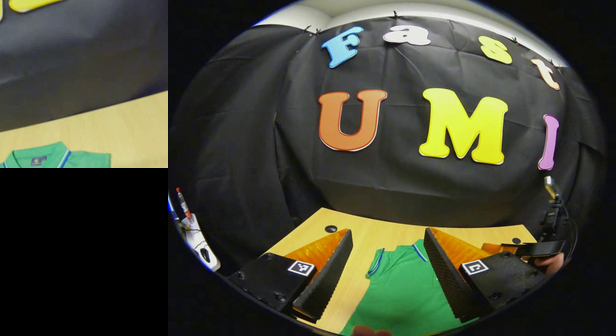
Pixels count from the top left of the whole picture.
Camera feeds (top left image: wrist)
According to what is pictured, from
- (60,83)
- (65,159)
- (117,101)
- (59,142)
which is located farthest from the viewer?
(117,101)

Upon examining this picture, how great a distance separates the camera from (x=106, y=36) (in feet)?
1.23

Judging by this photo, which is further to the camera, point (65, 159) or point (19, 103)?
point (19, 103)

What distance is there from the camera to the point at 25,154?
347 mm

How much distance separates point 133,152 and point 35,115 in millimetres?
304

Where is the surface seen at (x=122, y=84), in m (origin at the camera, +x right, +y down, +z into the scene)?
(0.112, -0.003, 0.448)

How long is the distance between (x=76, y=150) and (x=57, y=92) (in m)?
0.18

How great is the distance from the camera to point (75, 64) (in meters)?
0.40

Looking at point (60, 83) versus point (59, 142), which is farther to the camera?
point (60, 83)

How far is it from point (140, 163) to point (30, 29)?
0.41 metres

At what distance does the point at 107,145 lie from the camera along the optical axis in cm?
34.8

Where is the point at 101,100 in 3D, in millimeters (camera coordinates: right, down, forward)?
(54, 52, 465)

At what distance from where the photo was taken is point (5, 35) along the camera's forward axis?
0.33 m

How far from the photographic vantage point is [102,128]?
40.3cm

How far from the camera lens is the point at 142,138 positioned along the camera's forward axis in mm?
346

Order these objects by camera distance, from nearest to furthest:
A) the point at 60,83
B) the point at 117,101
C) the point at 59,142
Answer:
the point at 59,142
the point at 60,83
the point at 117,101

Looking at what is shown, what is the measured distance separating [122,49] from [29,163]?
0.40 meters

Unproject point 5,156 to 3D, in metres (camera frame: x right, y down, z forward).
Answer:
(-0.209, 0.225, 0.351)

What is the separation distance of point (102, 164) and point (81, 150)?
0.242ft

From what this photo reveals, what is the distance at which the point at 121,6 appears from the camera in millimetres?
343

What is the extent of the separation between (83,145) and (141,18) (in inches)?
15.50

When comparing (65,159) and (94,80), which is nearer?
(65,159)

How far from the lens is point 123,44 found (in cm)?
39.1
